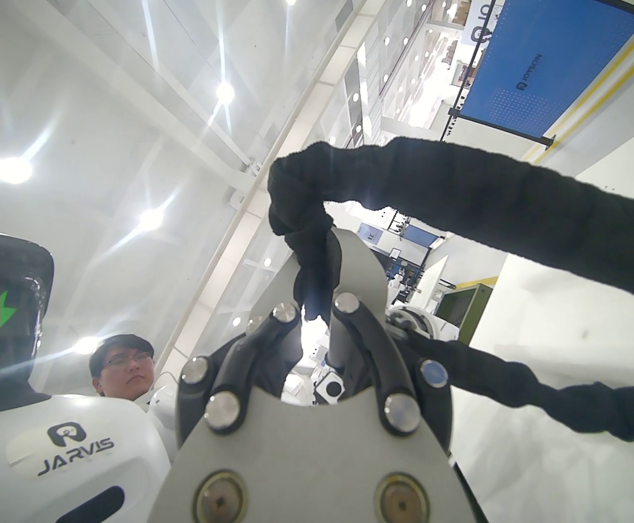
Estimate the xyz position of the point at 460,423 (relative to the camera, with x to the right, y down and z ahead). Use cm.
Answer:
(28.8, 34.2, 45.2)

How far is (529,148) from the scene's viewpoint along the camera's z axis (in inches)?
98.74

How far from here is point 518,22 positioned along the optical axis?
159.2 cm

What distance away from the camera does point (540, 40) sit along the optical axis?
1.616 meters

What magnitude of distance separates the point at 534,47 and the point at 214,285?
5.827 m

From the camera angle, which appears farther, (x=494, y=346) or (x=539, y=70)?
(x=539, y=70)

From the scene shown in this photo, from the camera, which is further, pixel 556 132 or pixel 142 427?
pixel 556 132

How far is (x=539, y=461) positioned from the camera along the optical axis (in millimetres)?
250

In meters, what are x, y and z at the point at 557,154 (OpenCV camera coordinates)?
(2.322, -0.945, 2.111)

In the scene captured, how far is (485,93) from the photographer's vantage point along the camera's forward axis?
2.202m

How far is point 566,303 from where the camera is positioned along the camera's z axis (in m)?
0.316

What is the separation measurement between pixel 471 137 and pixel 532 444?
3.399 metres

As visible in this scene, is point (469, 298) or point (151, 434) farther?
point (469, 298)

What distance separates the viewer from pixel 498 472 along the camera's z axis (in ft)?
0.982

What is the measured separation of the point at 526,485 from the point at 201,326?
5792 millimetres

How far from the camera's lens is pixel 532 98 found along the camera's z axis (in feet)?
6.616

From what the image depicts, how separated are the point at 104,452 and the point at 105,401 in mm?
108
